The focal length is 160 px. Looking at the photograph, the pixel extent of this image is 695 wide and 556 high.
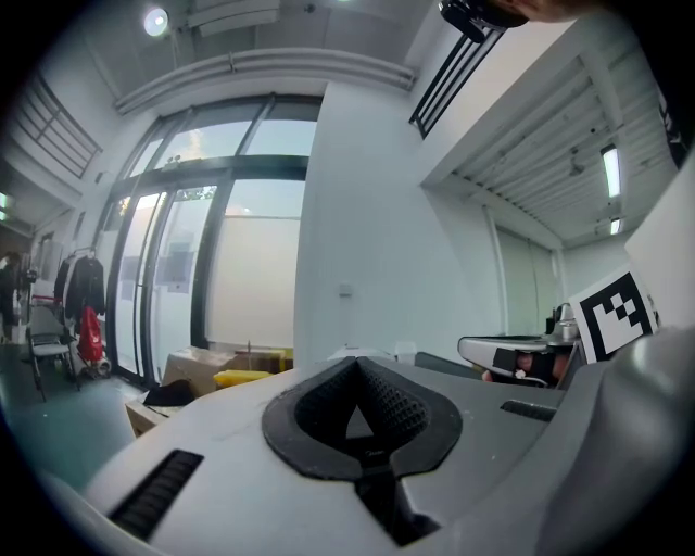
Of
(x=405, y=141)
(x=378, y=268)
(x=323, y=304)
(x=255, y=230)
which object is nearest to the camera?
(x=323, y=304)

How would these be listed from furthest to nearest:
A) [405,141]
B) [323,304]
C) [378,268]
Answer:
1. [405,141]
2. [378,268]
3. [323,304]

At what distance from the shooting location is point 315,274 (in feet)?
3.941

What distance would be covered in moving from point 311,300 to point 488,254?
2.091m

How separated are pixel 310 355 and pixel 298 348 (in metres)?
0.102

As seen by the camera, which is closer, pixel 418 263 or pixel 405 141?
pixel 418 263

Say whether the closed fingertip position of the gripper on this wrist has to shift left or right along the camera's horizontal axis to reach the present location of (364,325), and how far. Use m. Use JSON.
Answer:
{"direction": "right", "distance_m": 0.086}

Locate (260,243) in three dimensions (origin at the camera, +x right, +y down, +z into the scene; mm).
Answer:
(-887, -317, 1452)

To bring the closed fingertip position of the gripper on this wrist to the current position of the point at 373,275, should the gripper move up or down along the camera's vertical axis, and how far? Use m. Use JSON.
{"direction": "up", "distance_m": 0.063}

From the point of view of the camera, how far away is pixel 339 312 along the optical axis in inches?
47.12

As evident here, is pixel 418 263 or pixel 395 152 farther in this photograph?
pixel 395 152

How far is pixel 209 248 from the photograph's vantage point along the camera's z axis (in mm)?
1291

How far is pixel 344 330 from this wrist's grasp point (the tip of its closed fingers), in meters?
1.130

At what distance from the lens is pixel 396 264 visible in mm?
1358

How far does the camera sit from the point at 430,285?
4.607ft

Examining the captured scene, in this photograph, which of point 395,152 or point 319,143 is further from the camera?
point 395,152

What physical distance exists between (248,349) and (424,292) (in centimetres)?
151.1

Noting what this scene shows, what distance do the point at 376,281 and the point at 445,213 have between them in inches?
45.59

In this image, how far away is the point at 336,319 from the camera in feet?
3.878

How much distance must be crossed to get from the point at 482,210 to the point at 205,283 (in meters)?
3.360

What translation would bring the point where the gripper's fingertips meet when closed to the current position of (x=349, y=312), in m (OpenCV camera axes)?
(-0.029, 0.214, 1.102)

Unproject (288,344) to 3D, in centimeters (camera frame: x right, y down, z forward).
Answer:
(-57.8, 62.1, 137.4)

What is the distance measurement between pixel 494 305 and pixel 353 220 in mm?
1893

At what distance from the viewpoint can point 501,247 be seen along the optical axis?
202.7cm

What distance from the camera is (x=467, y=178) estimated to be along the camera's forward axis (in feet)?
5.447

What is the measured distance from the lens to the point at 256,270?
1405 mm

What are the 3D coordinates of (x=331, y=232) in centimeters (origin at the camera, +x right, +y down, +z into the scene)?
(-16.1, -34.9, 127.9)
